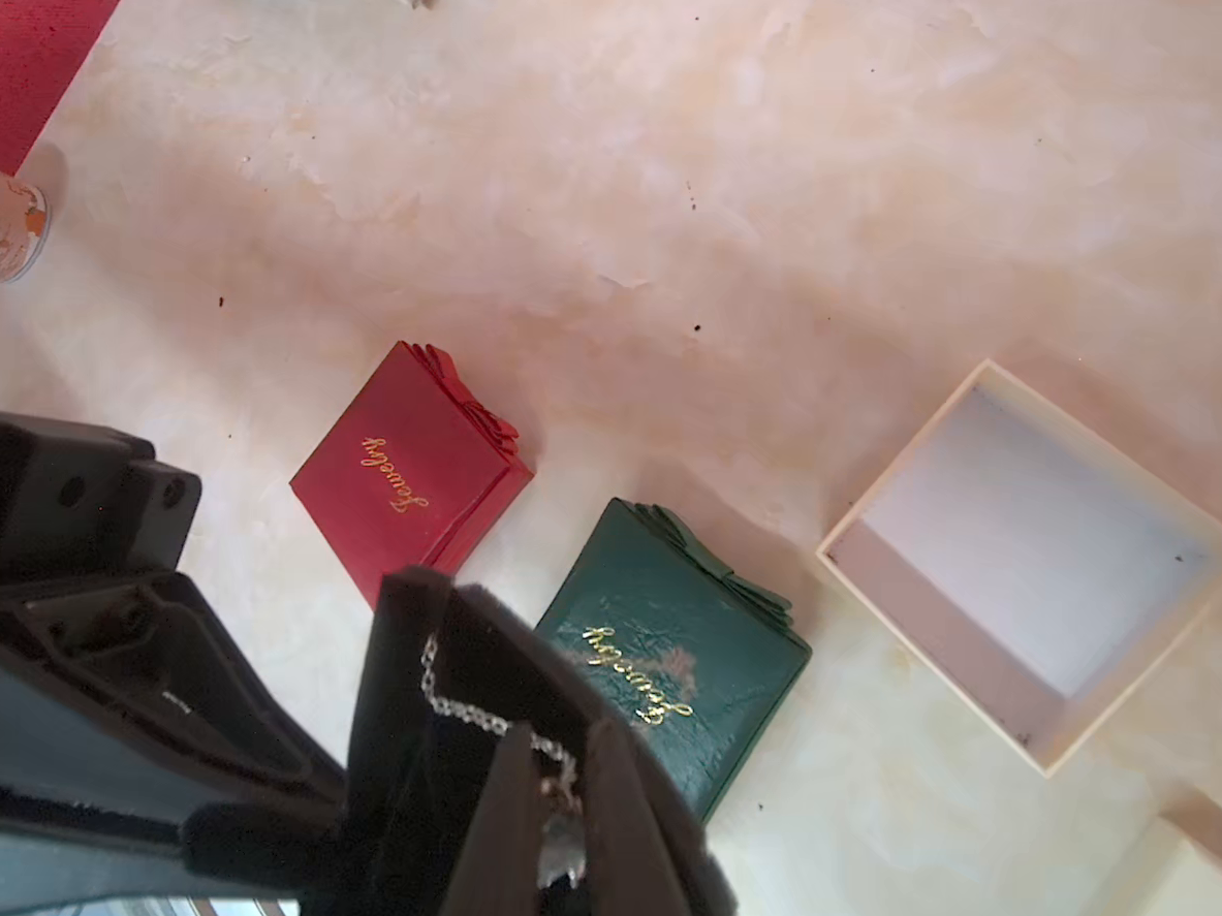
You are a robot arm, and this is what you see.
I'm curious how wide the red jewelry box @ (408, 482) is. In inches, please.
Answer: 3.3in or so.
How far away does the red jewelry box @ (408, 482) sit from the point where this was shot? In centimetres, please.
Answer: It's roughly 30.0cm from the lens.
